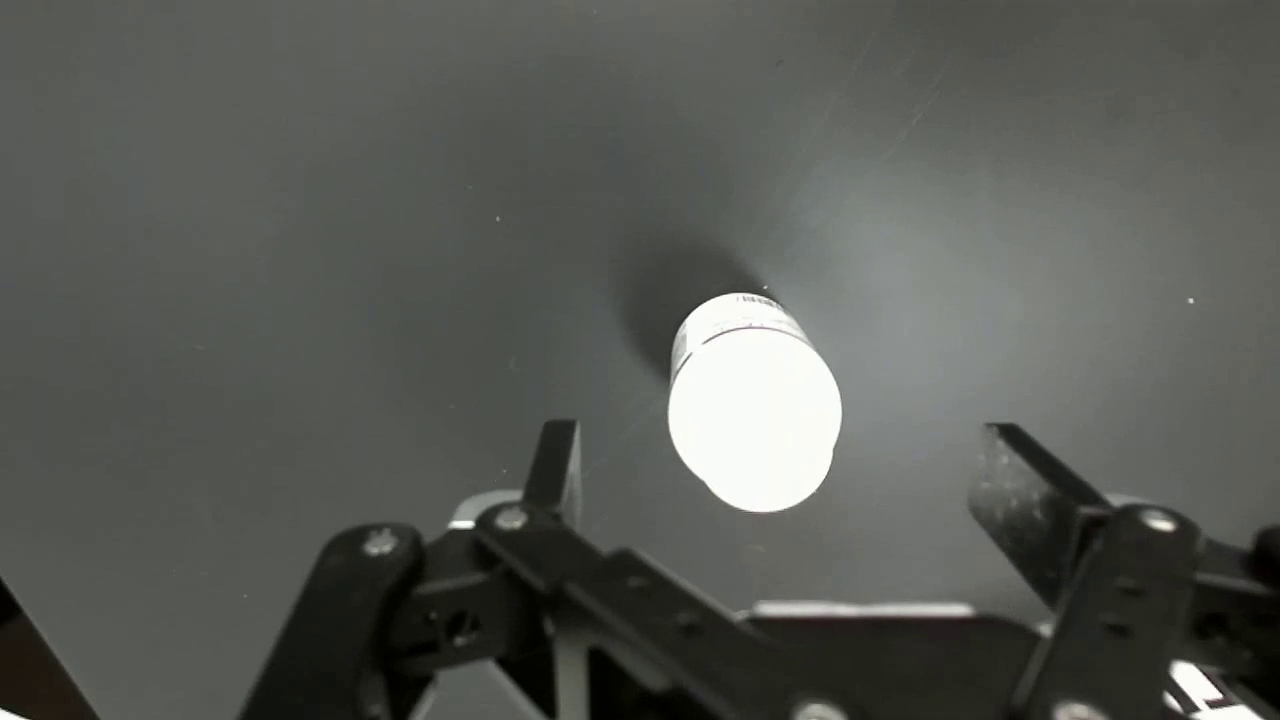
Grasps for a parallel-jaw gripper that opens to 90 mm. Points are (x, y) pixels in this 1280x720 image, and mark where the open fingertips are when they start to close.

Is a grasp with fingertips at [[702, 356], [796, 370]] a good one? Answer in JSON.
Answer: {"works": false, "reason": "too_narrow"}

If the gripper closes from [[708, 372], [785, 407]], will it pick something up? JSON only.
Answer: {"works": false, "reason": "too_narrow"}

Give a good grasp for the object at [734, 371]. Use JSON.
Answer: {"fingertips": [[640, 417], [857, 365]]}

